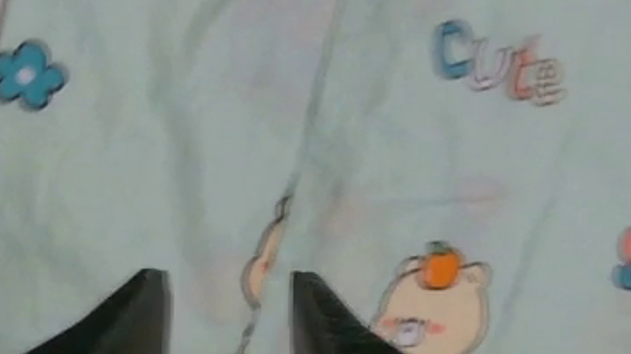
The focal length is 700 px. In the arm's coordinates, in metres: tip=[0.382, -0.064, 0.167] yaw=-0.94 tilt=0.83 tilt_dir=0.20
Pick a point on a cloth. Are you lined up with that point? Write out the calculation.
Cloth: at (541, 162)
Where the gripper would land if it went straight down: (92, 200)
Offset right in the picture ≈ 0.228 m
Offset up in the picture ≈ 0.005 m
Picture right, in the arm's axes = (cos(yaw), sin(yaw)) = (cos(-0.94), sin(-0.94)) = (0.590, -0.808)
Picture up, in the arm's axes = (-sin(yaw), cos(yaw)) = (0.808, 0.590)
Move = offset right × picture right + offset up × picture up = 0.228 × (0.590, -0.808) + 0.005 × (0.808, 0.590) = (0.139, -0.181) m
Target = tip + move = (0.382, -0.064) + (0.139, -0.181) = (0.521, -0.245) m
Length of the move = √(0.139² + (-0.181)²) = 0.228 m
Lined up (within 0.02 m)? 0.228 ≥ 0.02, so no
